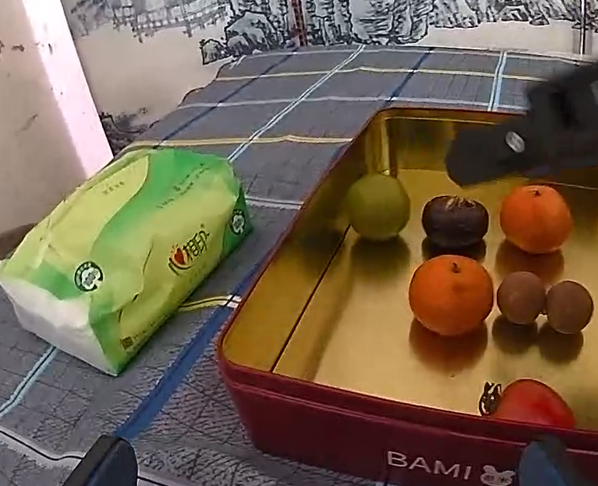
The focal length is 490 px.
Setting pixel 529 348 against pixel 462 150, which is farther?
pixel 529 348

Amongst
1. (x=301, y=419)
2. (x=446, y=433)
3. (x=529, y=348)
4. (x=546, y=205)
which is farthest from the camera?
(x=546, y=205)

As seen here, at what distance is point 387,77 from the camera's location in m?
0.555

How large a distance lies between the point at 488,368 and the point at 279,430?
96 millimetres

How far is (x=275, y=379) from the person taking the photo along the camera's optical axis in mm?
150

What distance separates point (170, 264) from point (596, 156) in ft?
0.654

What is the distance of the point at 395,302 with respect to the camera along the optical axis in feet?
0.794

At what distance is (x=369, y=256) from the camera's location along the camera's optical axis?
274 mm

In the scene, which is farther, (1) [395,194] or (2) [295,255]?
(1) [395,194]

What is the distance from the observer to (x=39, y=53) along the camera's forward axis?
93.0 cm

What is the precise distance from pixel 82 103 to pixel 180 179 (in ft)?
2.925

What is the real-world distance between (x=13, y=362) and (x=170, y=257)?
0.406 feet

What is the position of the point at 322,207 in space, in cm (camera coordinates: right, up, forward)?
(1.2, 1.8, 25.1)

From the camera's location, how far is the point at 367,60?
626 mm

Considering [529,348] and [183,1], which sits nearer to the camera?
[529,348]

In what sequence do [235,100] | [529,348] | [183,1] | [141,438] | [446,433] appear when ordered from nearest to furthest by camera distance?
[446,433]
[141,438]
[529,348]
[235,100]
[183,1]

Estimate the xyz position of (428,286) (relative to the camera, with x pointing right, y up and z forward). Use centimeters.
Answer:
(5.6, -1.8, 20.6)

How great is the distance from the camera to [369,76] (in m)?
0.565

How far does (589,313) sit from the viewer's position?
0.634 ft

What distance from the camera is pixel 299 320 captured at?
239 millimetres

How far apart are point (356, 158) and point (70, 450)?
8.81 inches

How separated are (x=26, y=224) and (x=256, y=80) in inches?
25.06

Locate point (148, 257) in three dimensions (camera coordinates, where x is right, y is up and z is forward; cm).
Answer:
(-7.5, -0.6, 23.7)
